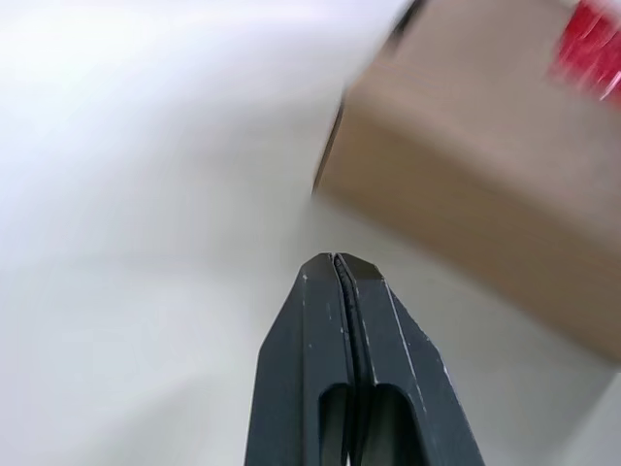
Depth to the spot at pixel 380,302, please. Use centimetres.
6.8 centimetres

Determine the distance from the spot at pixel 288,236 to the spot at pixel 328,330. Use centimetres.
8.1 centimetres

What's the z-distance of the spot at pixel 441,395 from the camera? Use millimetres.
57 millimetres

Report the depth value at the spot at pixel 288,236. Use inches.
5.6 inches

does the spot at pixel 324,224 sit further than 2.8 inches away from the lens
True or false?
True

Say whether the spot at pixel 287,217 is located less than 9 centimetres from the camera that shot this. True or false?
False

